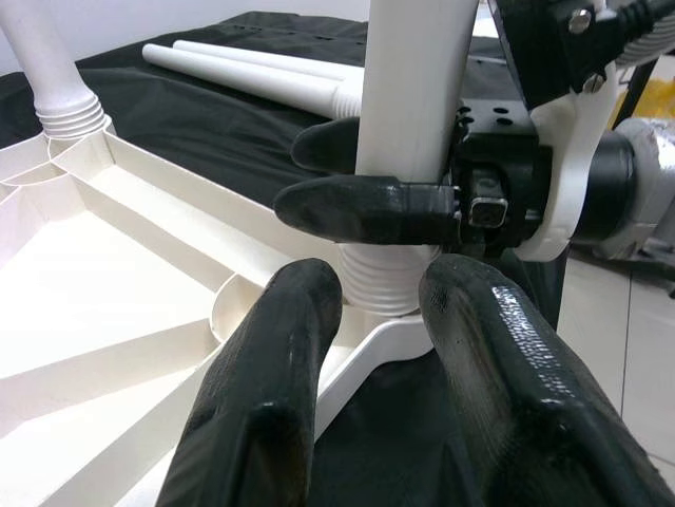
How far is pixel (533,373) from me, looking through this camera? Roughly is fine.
6 cm

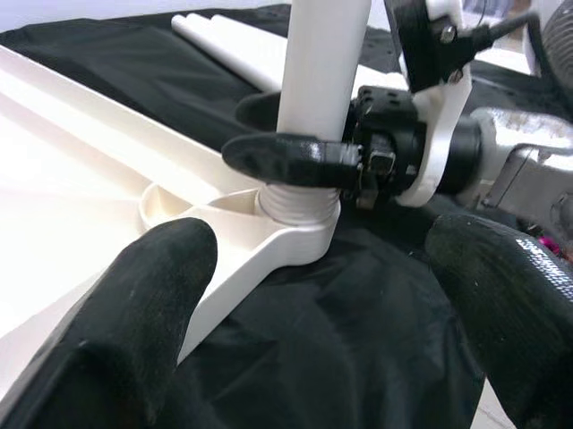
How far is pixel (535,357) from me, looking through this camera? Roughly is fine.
6 cm

